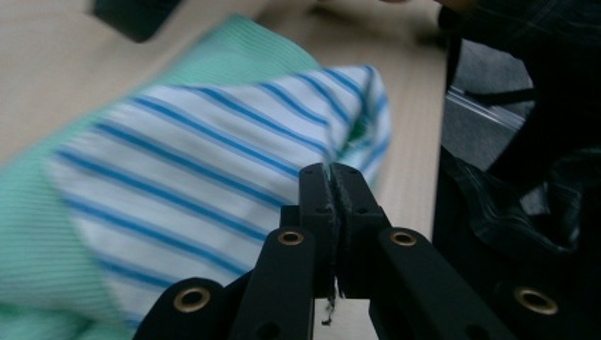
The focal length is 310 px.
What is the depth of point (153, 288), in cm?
9.5
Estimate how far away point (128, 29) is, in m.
0.132
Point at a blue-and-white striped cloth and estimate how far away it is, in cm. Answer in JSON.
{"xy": [176, 177], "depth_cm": 12.8}
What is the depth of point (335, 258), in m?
0.079
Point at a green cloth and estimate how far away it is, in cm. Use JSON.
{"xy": [57, 306], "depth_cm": 10.6}
